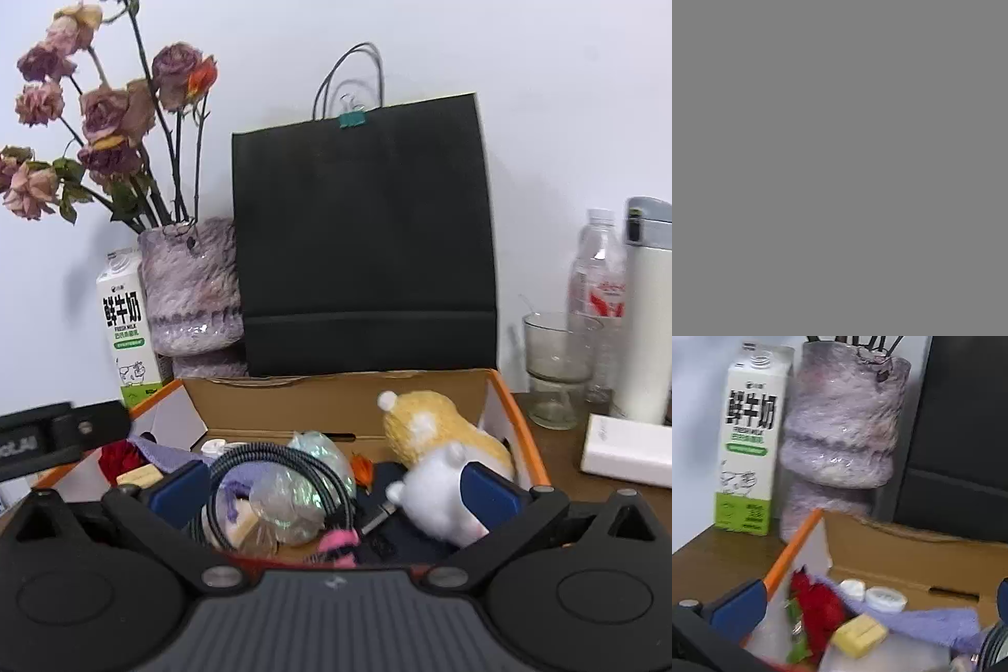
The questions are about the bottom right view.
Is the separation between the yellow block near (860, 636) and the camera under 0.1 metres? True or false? False
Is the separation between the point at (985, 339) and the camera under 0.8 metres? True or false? True
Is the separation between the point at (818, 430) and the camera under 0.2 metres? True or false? False
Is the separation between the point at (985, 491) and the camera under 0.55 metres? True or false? True
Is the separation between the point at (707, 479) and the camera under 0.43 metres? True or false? False
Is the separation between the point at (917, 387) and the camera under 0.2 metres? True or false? False
